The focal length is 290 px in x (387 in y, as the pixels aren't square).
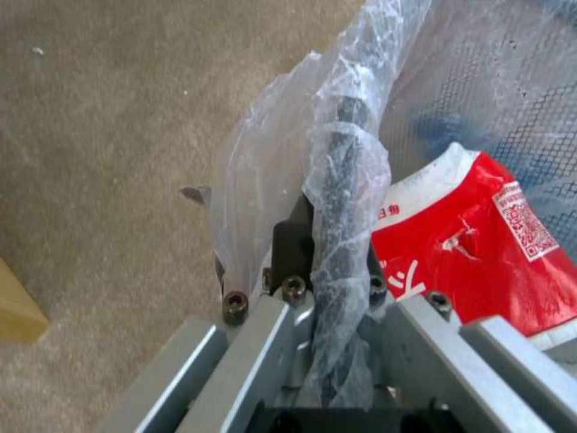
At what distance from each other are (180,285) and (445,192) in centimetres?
32.9

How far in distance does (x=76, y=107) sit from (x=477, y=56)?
50.9 centimetres

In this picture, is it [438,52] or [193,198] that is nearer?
[438,52]

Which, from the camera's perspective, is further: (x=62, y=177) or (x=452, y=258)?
(x=62, y=177)

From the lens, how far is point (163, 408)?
0.064 metres

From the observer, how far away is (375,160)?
97mm

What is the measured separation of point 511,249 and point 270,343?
6.19 inches

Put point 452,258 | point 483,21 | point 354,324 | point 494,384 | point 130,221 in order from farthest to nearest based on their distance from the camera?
point 130,221
point 452,258
point 483,21
point 354,324
point 494,384

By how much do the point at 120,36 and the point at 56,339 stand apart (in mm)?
365

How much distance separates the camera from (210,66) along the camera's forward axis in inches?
19.69

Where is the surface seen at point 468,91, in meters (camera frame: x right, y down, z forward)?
(0.107, -0.056, 0.173)

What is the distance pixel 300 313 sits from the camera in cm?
9.2

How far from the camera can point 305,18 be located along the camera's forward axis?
0.571 metres

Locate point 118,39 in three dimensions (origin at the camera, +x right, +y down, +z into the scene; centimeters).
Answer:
(-28.5, -22.3, 48.5)

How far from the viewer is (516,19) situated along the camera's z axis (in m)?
0.149

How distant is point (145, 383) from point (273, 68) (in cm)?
50.8

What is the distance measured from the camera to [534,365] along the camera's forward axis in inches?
2.63

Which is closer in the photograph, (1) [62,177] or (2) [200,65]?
(1) [62,177]

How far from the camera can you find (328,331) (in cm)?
9.3

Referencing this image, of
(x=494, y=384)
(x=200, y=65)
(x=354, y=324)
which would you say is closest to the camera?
(x=494, y=384)

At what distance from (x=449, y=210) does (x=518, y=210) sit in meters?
0.037

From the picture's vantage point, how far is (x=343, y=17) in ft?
1.927

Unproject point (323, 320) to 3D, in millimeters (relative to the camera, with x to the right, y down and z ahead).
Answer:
(11, 24, 94)
